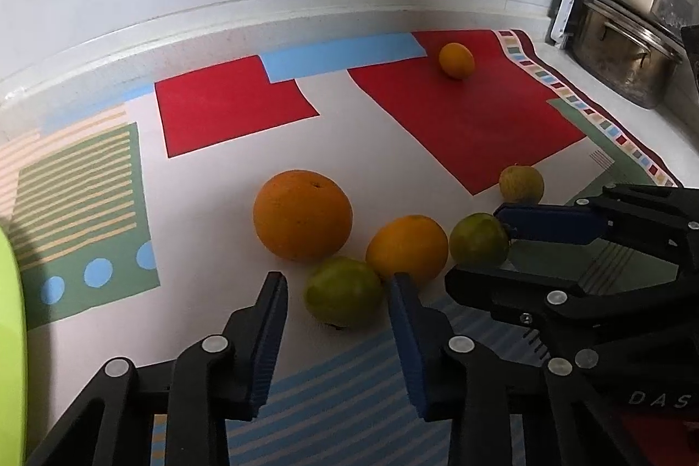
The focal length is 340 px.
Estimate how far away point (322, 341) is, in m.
0.124
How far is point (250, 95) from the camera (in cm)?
23.1
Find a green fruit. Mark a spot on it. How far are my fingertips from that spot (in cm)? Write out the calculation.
Where the fingertips would meet: pixel (336, 283), depth: about 13.1 cm
Green fruit: pixel (342, 294), depth: about 11.6 cm
Forward = object depth - fingertip depth = 11.6 - 13.1 = -1.5 cm
Right of the fingertips: about 0.2 cm
Down from the fingertips: about 0.0 cm
Distance = sqrt(forward^2 + right^2 + down^2) = sqrt((-1.5)^2 + 0.2^2 + 0.0^2) = 1.5 cm
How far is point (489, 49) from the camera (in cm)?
33.1
